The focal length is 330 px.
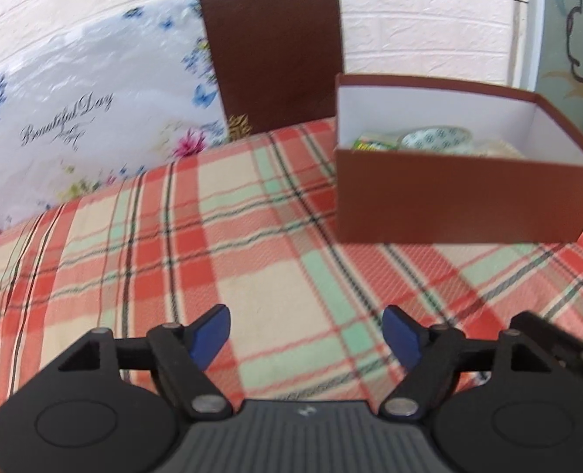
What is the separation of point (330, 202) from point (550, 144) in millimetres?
297

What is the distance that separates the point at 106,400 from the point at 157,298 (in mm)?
235

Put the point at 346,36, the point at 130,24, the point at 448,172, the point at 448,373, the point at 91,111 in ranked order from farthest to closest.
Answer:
the point at 346,36 > the point at 91,111 > the point at 130,24 > the point at 448,172 > the point at 448,373

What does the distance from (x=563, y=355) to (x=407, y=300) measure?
161 mm

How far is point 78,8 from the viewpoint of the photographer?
296 mm

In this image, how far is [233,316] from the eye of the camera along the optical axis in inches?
10.05

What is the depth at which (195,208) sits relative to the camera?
36.6cm

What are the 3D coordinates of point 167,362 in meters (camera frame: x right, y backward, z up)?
(-0.033, -0.076, -0.033)

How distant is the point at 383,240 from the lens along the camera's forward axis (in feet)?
0.960

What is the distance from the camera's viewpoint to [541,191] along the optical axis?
0.718 ft

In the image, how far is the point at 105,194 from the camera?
1.374 ft

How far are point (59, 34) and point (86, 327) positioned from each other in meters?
0.399

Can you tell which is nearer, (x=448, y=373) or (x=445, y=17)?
(x=448, y=373)

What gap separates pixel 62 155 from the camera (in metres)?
0.400

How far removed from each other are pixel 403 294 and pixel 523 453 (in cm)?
21.9

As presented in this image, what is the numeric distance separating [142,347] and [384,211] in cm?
22.3

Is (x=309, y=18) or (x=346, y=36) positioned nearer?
(x=309, y=18)

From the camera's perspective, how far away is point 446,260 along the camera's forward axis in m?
0.271

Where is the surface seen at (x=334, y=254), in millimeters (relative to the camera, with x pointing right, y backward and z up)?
(39, -294, -16)

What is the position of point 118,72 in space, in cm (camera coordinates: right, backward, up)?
(-24.5, -36.7, 22.9)

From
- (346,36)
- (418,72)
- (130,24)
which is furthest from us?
(418,72)

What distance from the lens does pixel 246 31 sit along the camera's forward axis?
0.395 metres

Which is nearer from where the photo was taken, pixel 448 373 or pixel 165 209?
pixel 448 373
